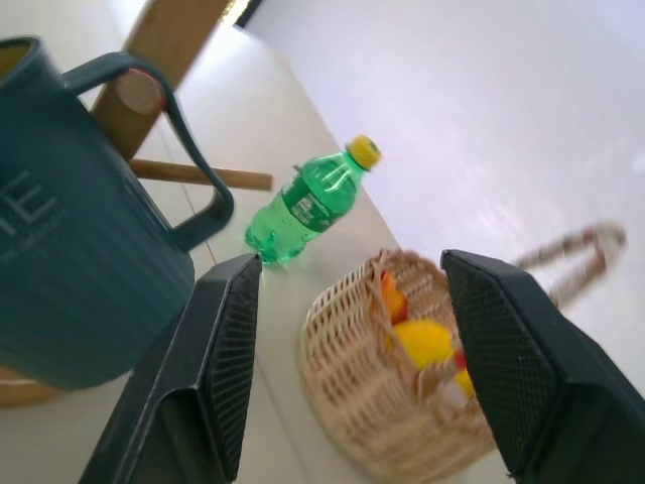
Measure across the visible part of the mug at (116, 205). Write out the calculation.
Actual span ≈ 12.1 cm
Edges: (116, 52), (116, 375)
Span in pixels = 375 − 52 = 323 px
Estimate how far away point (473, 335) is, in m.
0.087
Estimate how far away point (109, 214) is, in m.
0.133
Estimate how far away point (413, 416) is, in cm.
27.5
